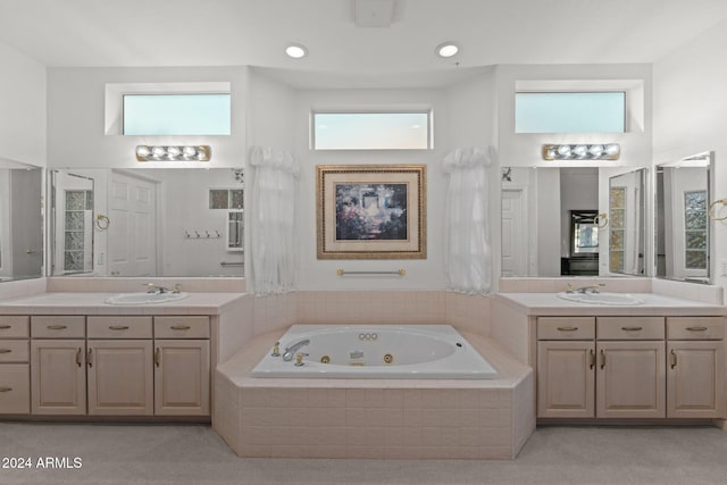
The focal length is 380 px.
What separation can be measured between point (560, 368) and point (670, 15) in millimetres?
2474

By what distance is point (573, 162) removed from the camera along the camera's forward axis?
3166mm

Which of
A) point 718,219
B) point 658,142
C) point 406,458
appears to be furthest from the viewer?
point 658,142

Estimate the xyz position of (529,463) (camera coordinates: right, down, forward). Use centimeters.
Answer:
(95, 126, 215)

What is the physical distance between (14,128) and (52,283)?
125cm

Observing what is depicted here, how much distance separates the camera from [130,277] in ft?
10.4

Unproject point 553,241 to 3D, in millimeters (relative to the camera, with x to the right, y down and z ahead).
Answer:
(1590, -9, 3156)

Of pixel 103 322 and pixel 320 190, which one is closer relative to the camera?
pixel 103 322

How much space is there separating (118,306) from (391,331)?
2.03 metres

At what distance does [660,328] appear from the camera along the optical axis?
8.20 ft

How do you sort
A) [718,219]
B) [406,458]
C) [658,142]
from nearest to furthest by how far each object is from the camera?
[406,458] → [718,219] → [658,142]

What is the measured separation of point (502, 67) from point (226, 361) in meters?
3.13

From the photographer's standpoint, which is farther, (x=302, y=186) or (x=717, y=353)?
(x=302, y=186)

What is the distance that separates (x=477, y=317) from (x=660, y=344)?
1247mm

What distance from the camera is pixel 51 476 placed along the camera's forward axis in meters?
2.07

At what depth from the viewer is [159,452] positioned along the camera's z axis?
7.48 ft

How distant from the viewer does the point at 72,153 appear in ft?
10.5

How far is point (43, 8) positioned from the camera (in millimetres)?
2496

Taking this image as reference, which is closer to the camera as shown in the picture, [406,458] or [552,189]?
[406,458]

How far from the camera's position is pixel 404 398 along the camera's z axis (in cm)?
216

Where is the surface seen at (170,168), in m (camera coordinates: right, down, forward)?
(-1.63, -0.62, 3.19)

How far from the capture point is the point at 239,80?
315 centimetres

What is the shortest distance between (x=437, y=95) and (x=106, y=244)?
3191 mm
